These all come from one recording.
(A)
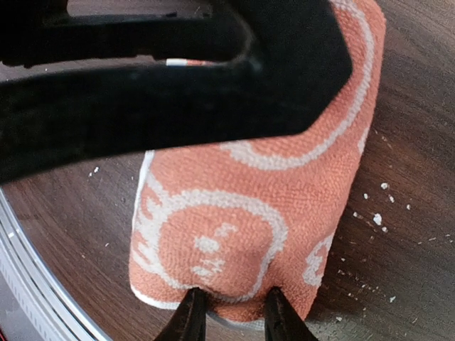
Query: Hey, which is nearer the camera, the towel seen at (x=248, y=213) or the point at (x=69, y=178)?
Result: towel seen at (x=248, y=213)
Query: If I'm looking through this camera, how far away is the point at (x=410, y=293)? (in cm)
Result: 8.7
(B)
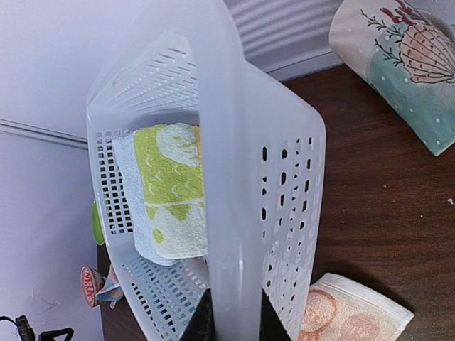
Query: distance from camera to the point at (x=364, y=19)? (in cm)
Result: 14.3
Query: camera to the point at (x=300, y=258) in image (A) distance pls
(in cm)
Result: 7.9
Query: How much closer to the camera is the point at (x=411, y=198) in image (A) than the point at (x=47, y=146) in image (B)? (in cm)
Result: 49.3
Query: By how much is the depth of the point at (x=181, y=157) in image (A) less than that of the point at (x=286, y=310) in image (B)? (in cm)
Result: 7.1
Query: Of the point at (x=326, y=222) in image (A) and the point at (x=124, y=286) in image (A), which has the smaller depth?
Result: point at (x=326, y=222) in image (A)
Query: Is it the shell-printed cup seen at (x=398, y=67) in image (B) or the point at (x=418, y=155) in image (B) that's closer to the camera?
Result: shell-printed cup seen at (x=398, y=67) in image (B)
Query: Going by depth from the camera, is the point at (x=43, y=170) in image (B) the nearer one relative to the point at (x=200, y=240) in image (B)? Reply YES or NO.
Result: NO
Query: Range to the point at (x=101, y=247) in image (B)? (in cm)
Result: 59.4
